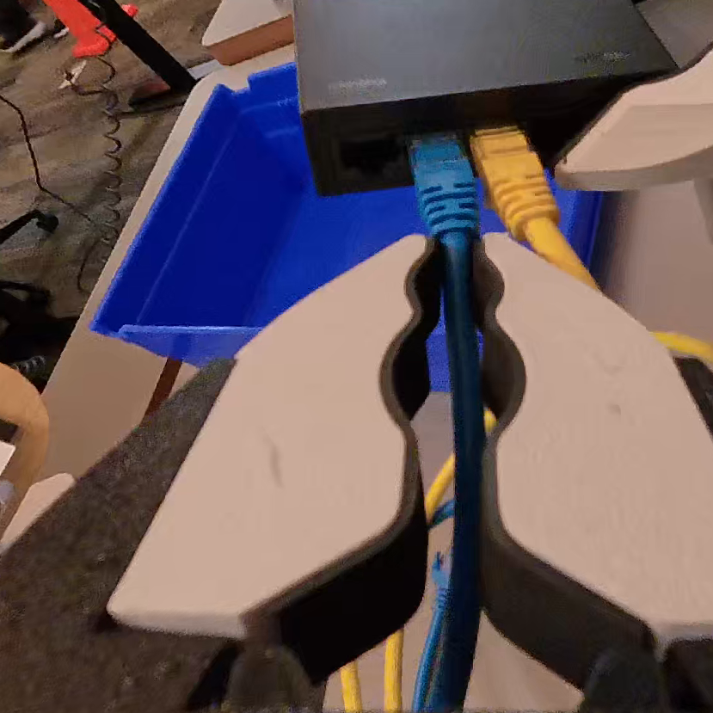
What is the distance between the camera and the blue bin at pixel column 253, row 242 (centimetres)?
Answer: 55.1 cm
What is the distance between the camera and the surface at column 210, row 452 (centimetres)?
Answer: 8.4 cm
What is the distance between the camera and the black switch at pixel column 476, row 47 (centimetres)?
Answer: 14.7 cm
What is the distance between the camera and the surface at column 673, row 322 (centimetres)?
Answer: 33.6 cm
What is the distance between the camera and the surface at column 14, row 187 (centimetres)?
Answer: 306.6 cm
